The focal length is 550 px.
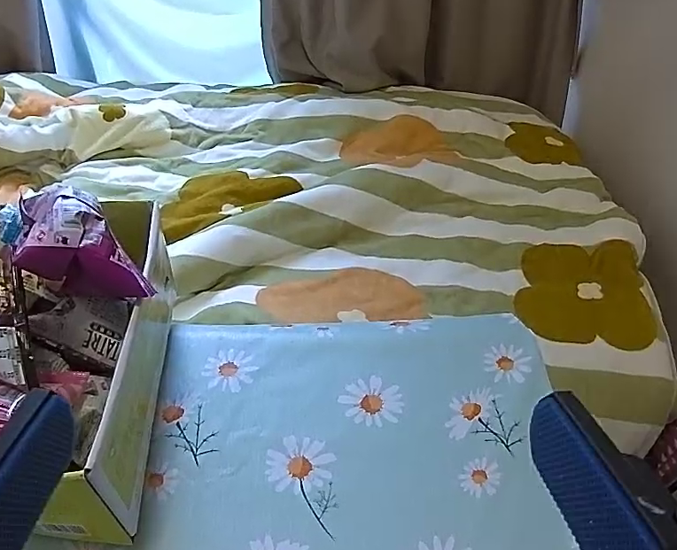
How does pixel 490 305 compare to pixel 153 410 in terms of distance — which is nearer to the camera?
pixel 153 410

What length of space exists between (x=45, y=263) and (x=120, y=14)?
155.2 centimetres

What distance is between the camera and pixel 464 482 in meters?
0.49

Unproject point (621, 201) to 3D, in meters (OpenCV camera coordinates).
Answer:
(0.814, -0.197, 1.399)

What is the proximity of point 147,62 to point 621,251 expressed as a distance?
5.176 feet

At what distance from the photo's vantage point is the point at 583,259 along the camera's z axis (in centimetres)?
100.1

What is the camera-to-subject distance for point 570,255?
1014 mm

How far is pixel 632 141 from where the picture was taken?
4.364ft

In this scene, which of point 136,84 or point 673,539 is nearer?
point 673,539

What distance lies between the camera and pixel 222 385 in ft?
1.83

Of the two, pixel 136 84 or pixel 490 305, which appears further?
pixel 136 84

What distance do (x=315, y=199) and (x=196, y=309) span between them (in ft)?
1.07

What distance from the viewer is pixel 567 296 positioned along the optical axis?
935 millimetres

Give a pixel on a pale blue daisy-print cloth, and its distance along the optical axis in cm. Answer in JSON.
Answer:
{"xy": [386, 489], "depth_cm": 48.3}

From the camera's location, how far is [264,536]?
439 millimetres

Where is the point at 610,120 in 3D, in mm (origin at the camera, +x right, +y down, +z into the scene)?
(819, -442, 1430)

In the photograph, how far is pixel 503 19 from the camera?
158.3cm

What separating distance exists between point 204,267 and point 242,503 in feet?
1.76

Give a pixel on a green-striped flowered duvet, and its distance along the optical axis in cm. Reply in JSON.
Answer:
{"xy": [386, 205], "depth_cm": 110.3}
